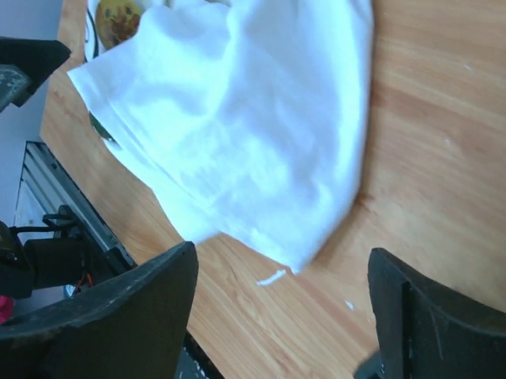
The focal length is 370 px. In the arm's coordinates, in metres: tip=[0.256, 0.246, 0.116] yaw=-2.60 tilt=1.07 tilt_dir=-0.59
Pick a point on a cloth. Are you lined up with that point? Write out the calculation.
Cloth: pixel (227, 97)
Spot straight below the gripper: (390, 240)
Gap right in the image ≈ -0.071 m
Gap up in the image ≈ 0.086 m
Image right, in the arm's axes = (cos(yaw), sin(yaw)) = (cos(-2.60), sin(-2.60)) = (-0.857, -0.516)
Image up, in the arm's axes = (-sin(yaw), cos(yaw)) = (0.516, -0.857)
Move = gap right · image right + gap up · image up = -0.071 · (-0.857, -0.516) + 0.086 · (0.516, -0.857) = (0.105, -0.037) m
Target = tip + move = (0.256, 0.246) + (0.105, -0.037) = (0.361, 0.209) m
Length of the move = √(0.105² + (-0.037)²) = 0.111 m
Lined up (within 0.02 m)? 0.111 ≥ 0.02, so no
